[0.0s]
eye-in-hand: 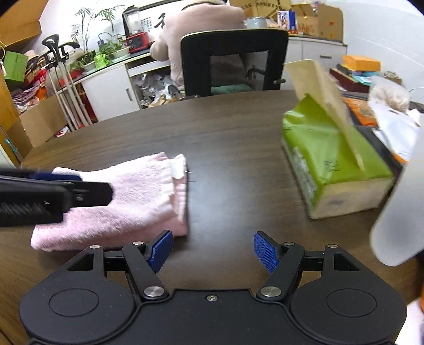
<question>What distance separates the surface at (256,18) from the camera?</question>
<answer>Roughly 1.023 meters.</answer>
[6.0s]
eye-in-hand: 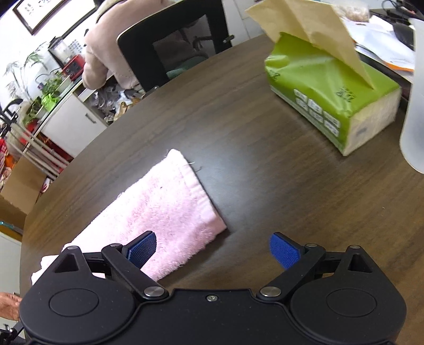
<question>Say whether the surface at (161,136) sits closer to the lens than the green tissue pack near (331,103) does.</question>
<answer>no</answer>
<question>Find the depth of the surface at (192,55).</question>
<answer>About 0.696 meters.</answer>
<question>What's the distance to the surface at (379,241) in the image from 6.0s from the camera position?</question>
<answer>That's 0.116 meters.</answer>
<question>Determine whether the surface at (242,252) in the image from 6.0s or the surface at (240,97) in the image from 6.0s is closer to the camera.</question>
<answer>It looks like the surface at (242,252) in the image from 6.0s is nearer.</answer>
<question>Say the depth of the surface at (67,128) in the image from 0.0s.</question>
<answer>Close to 1.346 meters.</answer>
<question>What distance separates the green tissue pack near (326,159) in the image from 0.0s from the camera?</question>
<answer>It's about 0.167 meters away.</answer>
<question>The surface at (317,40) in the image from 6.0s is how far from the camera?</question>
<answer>It's about 0.125 meters away.</answer>
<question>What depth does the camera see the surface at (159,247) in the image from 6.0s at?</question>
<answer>Approximately 0.190 meters.</answer>
